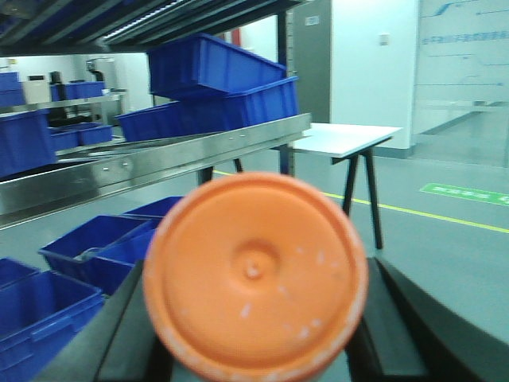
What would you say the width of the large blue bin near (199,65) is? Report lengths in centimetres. roughly 19.6 cm
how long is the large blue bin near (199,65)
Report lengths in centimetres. I'd say 45.4 cm.
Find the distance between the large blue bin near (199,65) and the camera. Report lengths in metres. The camera is 1.274 m from the large blue bin near (199,65).
